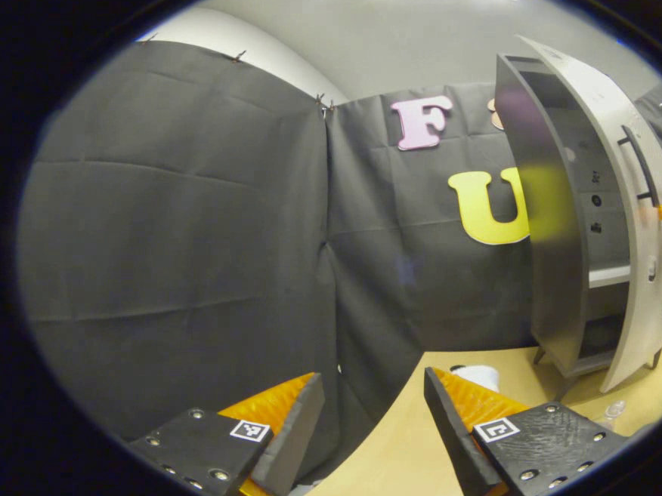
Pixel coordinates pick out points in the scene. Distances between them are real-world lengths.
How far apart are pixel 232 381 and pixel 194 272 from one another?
36.7cm

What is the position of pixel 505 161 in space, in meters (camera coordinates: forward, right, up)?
(0.731, 0.685, 0.414)

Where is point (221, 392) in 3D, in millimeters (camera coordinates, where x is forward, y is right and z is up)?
(524, -340, -459)

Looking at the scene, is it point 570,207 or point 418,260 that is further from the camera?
point 418,260

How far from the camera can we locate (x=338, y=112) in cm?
115.6

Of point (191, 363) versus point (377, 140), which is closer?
point (191, 363)

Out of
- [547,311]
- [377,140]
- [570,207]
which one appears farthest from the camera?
[377,140]

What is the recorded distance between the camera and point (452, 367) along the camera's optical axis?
67.7cm

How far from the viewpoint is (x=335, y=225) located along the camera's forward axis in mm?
1044

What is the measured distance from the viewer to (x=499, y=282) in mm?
739

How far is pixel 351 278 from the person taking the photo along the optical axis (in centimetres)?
101.7

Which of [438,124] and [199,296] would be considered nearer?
[199,296]

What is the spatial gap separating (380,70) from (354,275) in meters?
2.554

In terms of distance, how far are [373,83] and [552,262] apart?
113.75 inches

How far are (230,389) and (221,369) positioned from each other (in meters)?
0.078

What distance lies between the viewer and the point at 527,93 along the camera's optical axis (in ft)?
0.975

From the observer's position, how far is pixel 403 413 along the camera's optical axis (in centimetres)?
46.4

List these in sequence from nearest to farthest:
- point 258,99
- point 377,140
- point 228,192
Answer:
point 228,192 < point 258,99 < point 377,140

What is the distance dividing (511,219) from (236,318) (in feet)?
3.341

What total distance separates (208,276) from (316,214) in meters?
0.564

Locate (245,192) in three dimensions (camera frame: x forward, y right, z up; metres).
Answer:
(0.759, -0.290, 0.209)

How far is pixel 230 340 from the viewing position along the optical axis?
611 mm

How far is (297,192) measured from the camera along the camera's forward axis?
3.172ft
